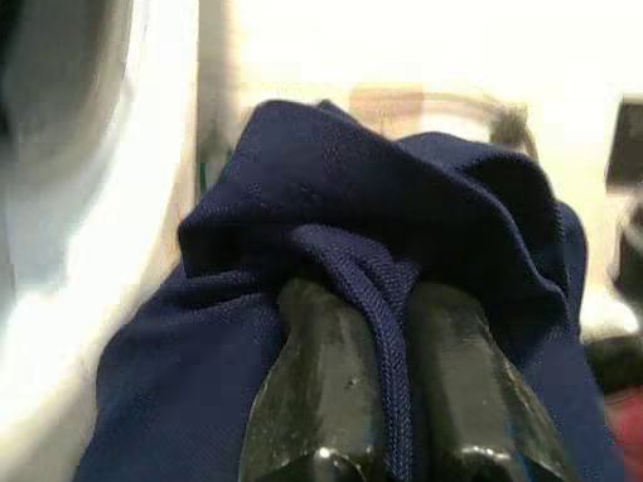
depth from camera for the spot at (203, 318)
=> About 10.2cm
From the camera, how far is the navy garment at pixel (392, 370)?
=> About 7.2cm
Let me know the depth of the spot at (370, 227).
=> About 8.6cm
